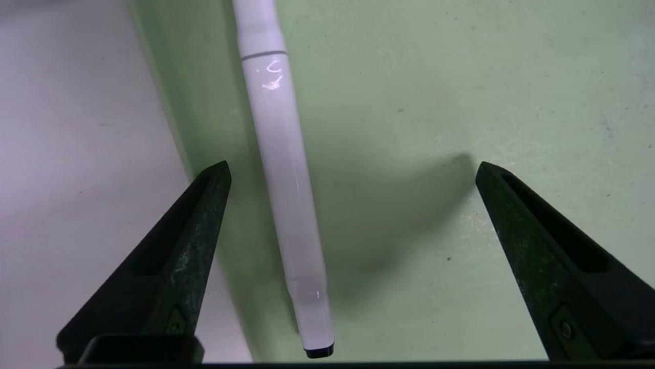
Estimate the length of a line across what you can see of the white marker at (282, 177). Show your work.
True span ≈ 1.5 cm
Opposite edges: (266, 180), (308, 173)
Span in the image = √((308 − 266)² + (180 − 173)²) = 43 px
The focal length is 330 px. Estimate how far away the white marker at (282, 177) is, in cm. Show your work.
Distance = focal length × true span / span in the image = 330 × 1.5 / 43 = 11.5 cm
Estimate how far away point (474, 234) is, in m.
0.14
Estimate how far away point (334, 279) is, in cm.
14.2
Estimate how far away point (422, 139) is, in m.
0.13
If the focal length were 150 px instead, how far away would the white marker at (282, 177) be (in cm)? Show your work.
Distance = focal length × true span / span in the image = 150 × 1.5 / 43 = 5.2 cm
